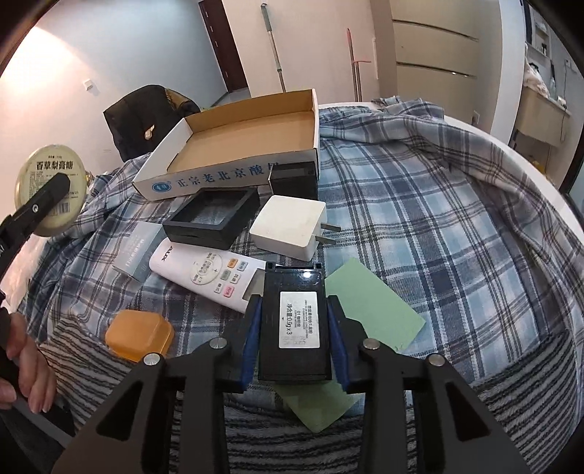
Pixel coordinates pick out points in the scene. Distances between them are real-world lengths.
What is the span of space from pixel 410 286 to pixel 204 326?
5.86 inches

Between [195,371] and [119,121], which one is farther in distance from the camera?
[119,121]

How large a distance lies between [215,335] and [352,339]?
10.1 centimetres

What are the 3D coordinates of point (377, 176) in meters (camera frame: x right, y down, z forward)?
(0.089, -0.069, 0.211)

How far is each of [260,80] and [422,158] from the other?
5.078ft

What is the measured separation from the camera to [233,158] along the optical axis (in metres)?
0.28

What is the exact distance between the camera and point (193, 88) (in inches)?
96.08

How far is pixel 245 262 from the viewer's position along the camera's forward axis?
0.512 feet

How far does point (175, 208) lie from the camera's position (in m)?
0.24

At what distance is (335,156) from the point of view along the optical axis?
9.49 inches

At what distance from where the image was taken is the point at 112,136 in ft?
4.37

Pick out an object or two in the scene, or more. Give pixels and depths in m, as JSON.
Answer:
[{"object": "black tray", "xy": [212, 214], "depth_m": 0.192}, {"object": "grey packet", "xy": [137, 249], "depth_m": 0.186}, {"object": "white charger plug", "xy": [290, 225], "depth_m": 0.162}, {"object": "white remote", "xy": [208, 272], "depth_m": 0.157}, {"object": "small black box", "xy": [294, 323], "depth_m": 0.104}, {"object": "open cardboard tray", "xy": [256, 127], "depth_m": 0.316}]

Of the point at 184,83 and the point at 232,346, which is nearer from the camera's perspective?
the point at 232,346

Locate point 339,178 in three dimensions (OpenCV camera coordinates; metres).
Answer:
(0.049, -0.067, 0.218)

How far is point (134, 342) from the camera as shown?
0.12 meters

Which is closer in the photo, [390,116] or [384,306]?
[384,306]

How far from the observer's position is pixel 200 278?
0.15 m

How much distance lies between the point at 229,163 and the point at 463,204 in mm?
235
